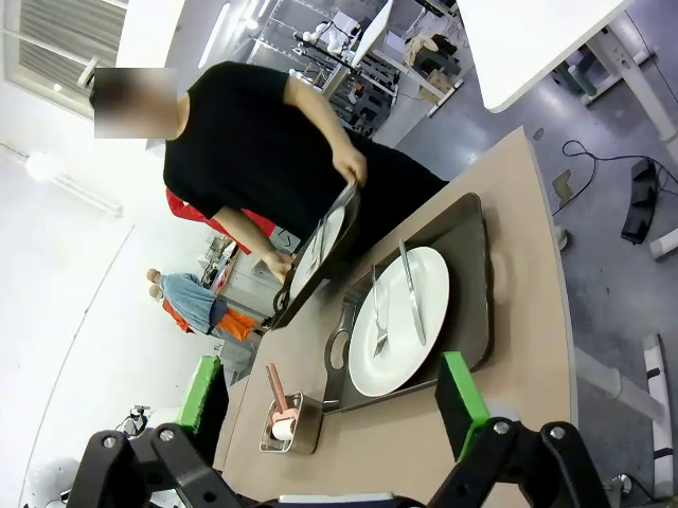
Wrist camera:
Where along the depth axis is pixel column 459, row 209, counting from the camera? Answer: 0.581 m
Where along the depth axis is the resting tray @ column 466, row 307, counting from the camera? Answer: 0.496 m
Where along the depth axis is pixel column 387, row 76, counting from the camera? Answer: 4.343 m
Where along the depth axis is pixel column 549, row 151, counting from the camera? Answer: 1.677 m
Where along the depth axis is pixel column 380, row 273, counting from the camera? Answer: 0.729 m
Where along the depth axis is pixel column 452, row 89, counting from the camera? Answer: 3.078 m
